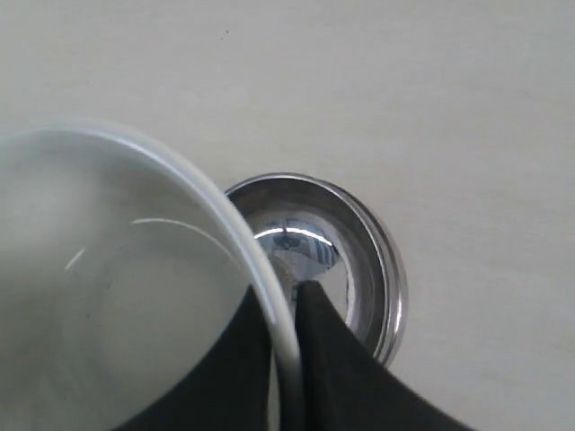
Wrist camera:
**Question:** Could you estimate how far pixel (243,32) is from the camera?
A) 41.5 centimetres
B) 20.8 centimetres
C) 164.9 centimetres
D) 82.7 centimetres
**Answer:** A

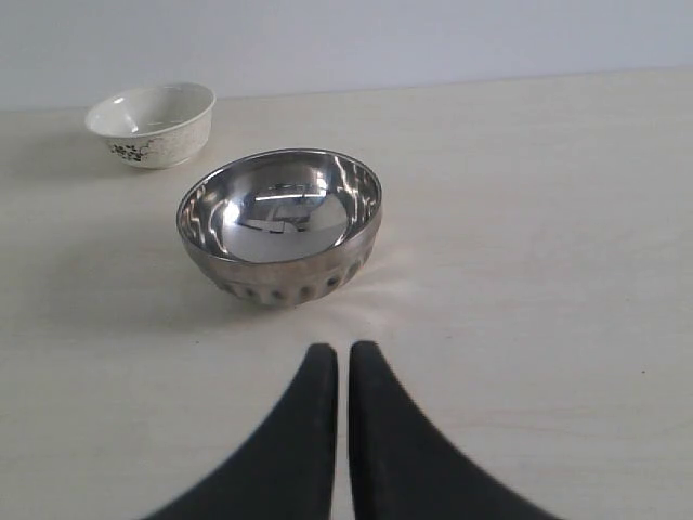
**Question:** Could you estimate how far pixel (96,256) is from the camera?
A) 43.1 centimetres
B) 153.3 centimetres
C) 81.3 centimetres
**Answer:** A

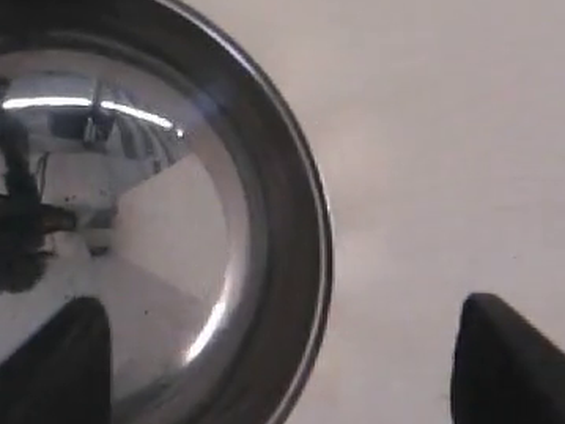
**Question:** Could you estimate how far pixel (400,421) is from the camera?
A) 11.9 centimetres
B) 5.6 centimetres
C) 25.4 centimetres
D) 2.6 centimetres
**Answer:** C

